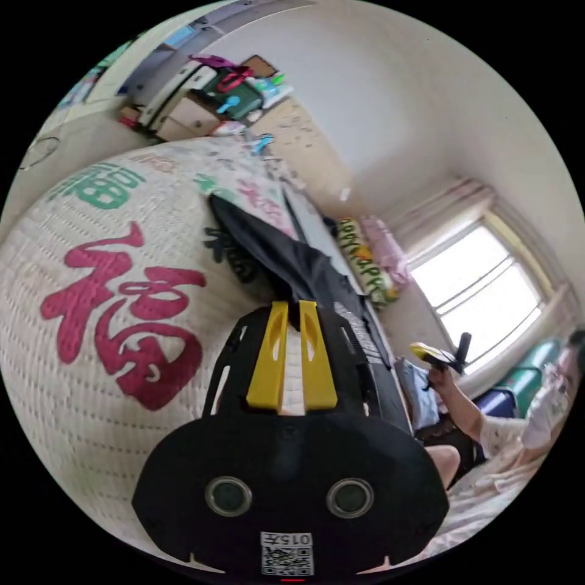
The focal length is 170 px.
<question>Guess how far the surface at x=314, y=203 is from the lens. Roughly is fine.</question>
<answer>Approximately 215 cm.</answer>
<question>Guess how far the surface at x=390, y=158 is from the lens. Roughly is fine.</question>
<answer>Approximately 167 cm.</answer>
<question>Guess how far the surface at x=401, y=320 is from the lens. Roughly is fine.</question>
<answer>Approximately 192 cm.</answer>
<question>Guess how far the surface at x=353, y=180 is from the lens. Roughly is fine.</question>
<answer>Approximately 197 cm.</answer>
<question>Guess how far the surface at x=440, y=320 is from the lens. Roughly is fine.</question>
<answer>Approximately 166 cm.</answer>
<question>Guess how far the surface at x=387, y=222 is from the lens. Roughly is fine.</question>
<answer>Approximately 235 cm.</answer>
